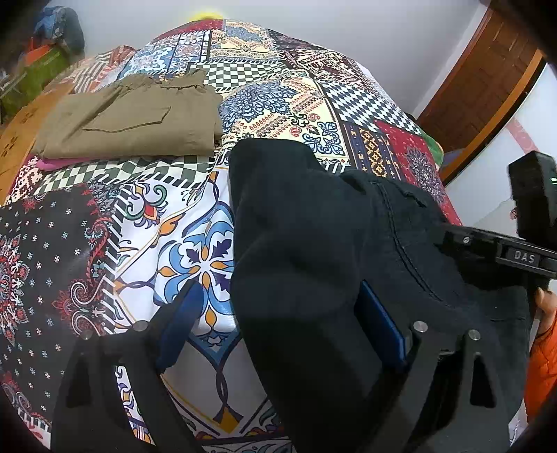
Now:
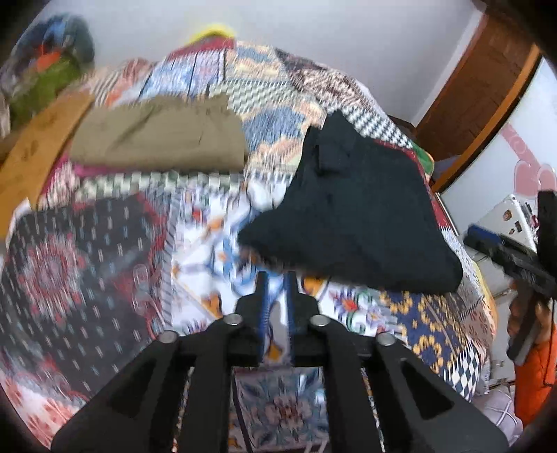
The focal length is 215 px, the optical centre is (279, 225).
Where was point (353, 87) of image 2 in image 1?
[353, 68]
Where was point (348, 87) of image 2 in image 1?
[348, 67]
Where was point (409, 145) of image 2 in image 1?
[417, 131]
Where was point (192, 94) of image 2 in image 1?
[170, 74]
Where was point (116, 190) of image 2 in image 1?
[68, 185]
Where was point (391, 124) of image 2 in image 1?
[396, 108]
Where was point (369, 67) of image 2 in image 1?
[369, 56]
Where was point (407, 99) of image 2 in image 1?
[408, 91]
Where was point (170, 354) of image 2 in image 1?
on the gripper
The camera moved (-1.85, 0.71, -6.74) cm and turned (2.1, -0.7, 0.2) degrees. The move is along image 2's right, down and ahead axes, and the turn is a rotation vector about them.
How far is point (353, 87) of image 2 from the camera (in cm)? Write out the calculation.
Match in image 1: (353, 68)
Lens distortion: too large to triangulate
Depth ≈ 50.7 cm
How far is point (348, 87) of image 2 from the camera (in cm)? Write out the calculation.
Match in image 1: (348, 67)
Lens distortion: too large to triangulate
Depth ≈ 49.9 cm
